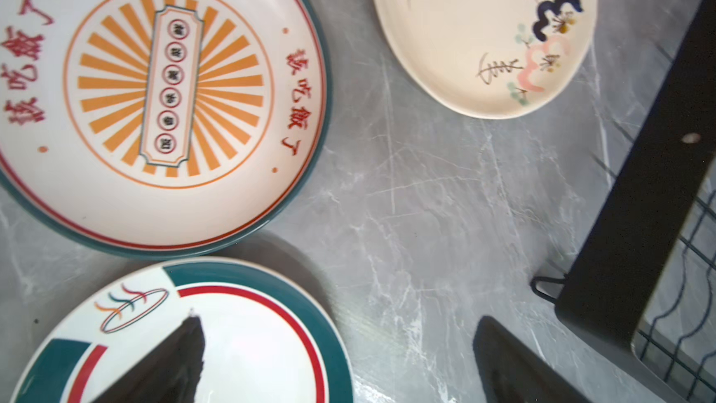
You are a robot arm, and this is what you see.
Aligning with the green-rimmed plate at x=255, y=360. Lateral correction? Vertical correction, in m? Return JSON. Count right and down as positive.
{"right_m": -0.062, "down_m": 0.110}
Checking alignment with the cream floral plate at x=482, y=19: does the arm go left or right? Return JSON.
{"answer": "right"}
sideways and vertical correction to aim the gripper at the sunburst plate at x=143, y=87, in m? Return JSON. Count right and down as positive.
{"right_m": -0.126, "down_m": -0.056}
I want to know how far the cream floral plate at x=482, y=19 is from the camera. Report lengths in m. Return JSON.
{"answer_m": 0.226}
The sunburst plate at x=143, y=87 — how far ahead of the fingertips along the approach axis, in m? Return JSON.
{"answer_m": 0.118}
